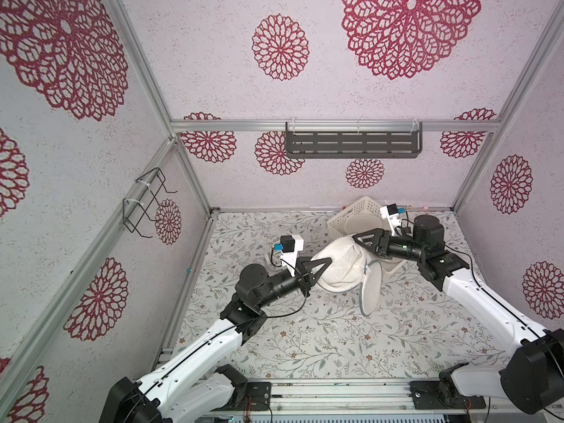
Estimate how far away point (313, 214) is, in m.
1.228
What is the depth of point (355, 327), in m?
0.886
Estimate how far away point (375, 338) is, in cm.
86.5
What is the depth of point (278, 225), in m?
1.177
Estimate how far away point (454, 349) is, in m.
0.839
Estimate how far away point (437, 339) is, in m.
0.860
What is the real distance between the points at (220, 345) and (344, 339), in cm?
46.4
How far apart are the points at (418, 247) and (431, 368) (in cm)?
42.4
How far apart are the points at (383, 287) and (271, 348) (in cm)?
44.9
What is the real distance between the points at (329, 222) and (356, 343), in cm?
47.3
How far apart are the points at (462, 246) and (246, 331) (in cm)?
94.6
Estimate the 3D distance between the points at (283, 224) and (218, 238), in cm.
28.9
